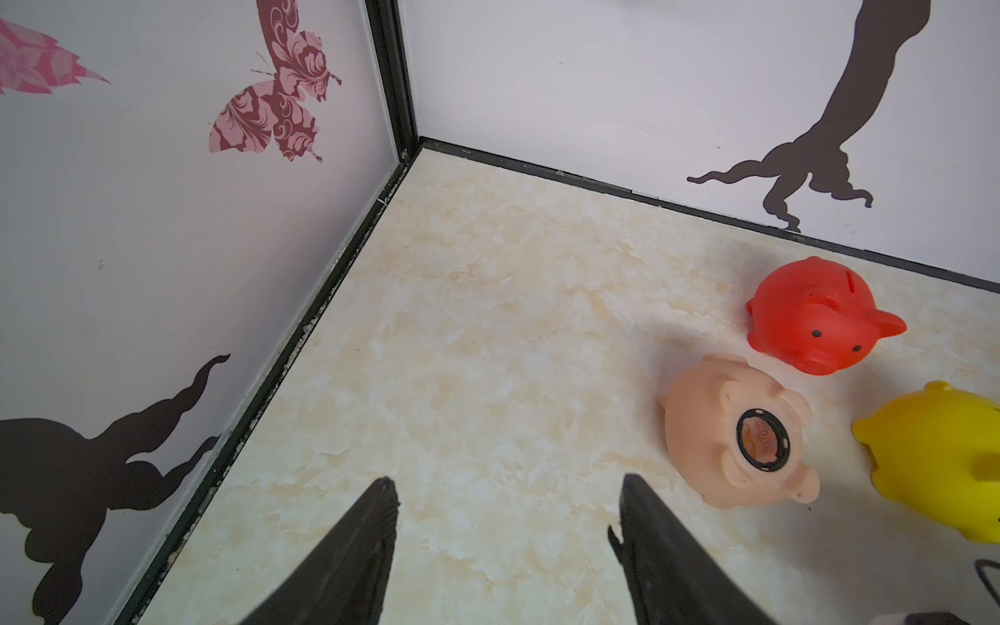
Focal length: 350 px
Is the peach-pink piggy bank at (x=734, y=417) found on the right side of the jaws from the camera's view? Answer in JSON.
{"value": true}
The yellow piggy bank at (x=918, y=478) sits on which side of the fingers, left or right? Answer in JSON.
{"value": "right"}
From the wrist camera view, is the red piggy bank at (x=821, y=324) on the gripper's left side? Answer in JSON.
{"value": false}
